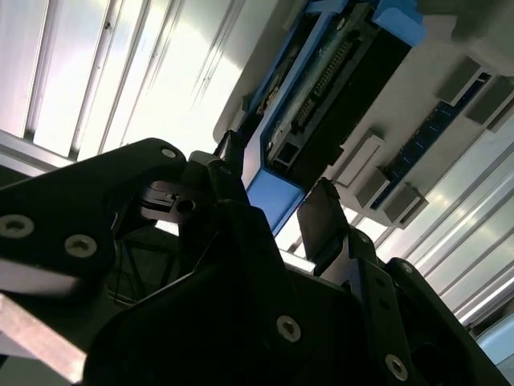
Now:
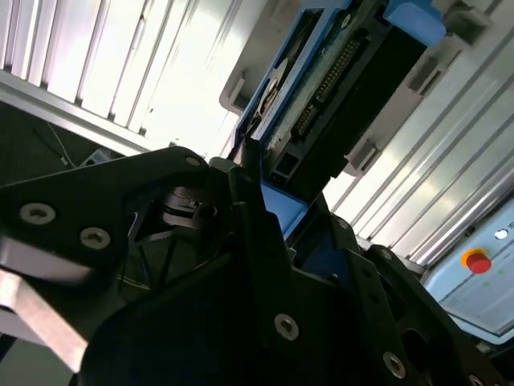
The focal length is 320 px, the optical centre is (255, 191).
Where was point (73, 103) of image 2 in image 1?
[22, 138]
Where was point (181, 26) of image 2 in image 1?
[162, 35]
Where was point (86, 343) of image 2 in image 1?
on the gripper
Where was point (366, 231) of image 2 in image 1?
hidden
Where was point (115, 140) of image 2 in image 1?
hidden
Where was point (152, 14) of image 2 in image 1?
[121, 21]
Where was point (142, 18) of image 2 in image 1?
[108, 27]
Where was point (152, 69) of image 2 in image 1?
[124, 93]
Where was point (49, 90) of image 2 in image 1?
out of view
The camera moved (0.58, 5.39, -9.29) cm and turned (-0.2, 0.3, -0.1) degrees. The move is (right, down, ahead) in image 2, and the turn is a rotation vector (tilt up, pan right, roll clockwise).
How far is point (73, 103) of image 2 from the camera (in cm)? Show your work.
Match in image 1: (22, 138)
Lens distortion: small
Without the rotation = (22, 138) rotated by (0.2, -0.3, 0.1) degrees = (19, 136)
Parallax in x = 19 - 73 = -54 px
Pixels from centre = 19 - 255 = -236 px
Depth = (focal length · move right - pixels from centre · move ahead) / parallax = (320 · 0.58 - (-236) · (-9.29)) / (-54) = (185.6 - 2192.44) / (-54) = -2006.84 / (-54) = 37.2 cm
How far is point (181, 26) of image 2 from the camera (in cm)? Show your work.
Match in image 1: (162, 35)
Lens distortion: small
Without the rotation = (162, 35) rotated by (0.2, -0.3, 0.1) degrees = (160, 33)
Parallax in x = 160 - 181 = -21 px
Pixels from centre = 160 - 255 = -95 px
Depth = (focal length · move right - pixels from centre · move ahead) / parallax = (320 · 0.58 - (-95) · (-9.29)) / (-21) = (185.6 - 882.55) / (-21) = -696.95 / (-21) = 33.2 cm
